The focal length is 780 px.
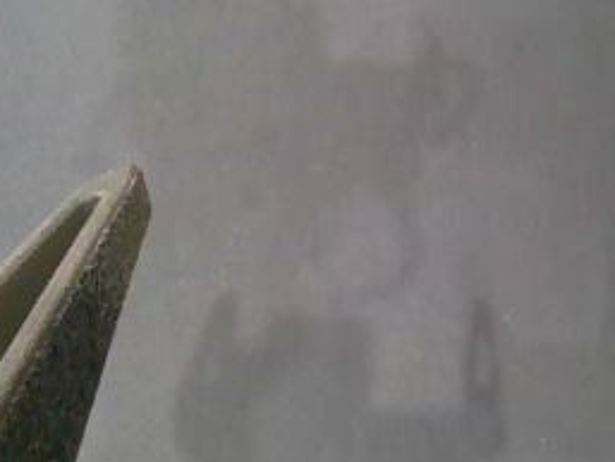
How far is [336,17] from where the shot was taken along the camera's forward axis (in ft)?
1.110

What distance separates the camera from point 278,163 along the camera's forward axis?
13.10 inches

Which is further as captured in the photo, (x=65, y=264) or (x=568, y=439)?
(x=568, y=439)

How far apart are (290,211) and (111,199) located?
21.8 centimetres

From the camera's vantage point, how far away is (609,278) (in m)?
0.330

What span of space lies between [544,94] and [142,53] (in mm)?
175

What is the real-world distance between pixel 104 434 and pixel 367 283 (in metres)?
0.122

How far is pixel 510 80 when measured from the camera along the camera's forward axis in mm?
337

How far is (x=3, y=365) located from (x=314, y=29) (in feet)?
0.898

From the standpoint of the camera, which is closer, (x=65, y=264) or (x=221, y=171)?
(x=65, y=264)

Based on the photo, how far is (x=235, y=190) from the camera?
13.06 inches

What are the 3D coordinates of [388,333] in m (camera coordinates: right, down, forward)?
(0.035, 0.043, 0.327)

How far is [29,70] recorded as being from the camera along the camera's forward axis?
33.5 cm

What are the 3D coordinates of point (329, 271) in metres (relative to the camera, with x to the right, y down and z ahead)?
(0.010, 0.017, 0.329)

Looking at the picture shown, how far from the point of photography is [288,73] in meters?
0.336

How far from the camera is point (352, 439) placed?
1.061 feet

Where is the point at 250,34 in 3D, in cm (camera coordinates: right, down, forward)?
(-2.4, -8.5, 33.7)

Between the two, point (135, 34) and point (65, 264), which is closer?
point (65, 264)

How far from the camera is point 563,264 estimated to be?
0.330 meters

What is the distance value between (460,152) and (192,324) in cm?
13.5
